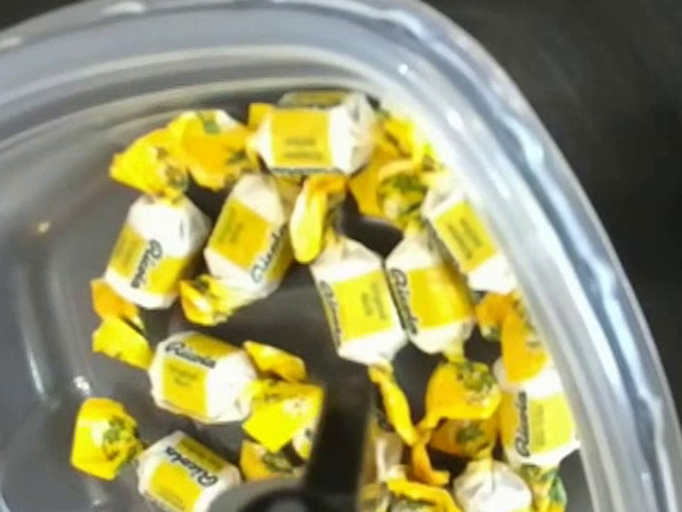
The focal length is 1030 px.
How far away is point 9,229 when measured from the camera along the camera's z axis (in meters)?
0.251

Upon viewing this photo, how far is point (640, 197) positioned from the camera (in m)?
0.209

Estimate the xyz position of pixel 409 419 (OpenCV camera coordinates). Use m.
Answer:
(0.015, 0.036, 0.223)

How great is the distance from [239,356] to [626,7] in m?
0.111

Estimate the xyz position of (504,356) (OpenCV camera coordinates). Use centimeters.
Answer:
(3.4, 2.1, 21.2)

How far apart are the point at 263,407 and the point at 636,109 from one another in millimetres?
104

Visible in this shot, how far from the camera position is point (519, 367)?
0.209m

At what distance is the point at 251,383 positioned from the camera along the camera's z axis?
9.28 inches

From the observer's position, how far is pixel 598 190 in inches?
8.37

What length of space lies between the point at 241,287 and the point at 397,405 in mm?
43

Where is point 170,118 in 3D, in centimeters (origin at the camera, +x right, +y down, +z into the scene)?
(-3.5, -2.8, 22.4)

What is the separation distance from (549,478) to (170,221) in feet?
0.324

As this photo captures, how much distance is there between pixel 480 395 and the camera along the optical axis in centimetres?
21.4

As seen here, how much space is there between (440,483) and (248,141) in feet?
0.272

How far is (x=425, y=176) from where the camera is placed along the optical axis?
20.8 centimetres

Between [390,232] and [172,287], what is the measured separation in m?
0.052

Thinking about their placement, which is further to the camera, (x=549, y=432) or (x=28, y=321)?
(x=28, y=321)

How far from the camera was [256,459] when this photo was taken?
245 mm

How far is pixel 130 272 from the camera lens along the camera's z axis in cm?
23.6
